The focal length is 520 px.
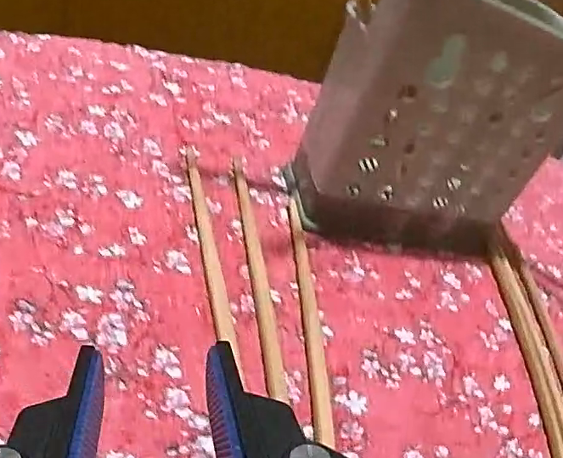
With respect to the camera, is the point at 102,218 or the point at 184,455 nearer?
the point at 184,455

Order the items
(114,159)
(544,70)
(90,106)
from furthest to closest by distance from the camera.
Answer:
(90,106) → (114,159) → (544,70)

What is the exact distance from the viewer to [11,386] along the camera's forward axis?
0.16m

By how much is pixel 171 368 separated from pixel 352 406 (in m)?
0.07

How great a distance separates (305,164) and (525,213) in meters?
0.20

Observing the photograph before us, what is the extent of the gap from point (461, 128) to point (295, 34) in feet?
4.14

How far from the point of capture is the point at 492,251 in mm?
315

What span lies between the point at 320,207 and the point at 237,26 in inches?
47.81

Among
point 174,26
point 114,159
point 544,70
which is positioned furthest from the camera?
point 174,26

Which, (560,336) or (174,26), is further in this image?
(174,26)

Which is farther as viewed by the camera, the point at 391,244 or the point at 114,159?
the point at 391,244

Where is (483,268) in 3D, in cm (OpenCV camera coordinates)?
(12.6, 2.3, 30.6)

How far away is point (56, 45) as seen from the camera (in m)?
0.33

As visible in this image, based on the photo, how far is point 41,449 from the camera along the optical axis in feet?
0.23

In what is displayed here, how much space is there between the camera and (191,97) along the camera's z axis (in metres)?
0.33

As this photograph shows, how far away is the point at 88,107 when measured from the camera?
0.28m

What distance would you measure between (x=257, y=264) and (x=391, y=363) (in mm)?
76

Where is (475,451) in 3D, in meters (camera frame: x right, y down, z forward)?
(0.091, 0.095, 0.207)

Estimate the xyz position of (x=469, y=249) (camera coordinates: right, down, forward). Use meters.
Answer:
(0.117, 0.012, 0.311)

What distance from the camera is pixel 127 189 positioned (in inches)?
9.78

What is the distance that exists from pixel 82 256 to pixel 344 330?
11.9 cm

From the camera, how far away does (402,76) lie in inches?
8.44

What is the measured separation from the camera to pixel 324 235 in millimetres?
274
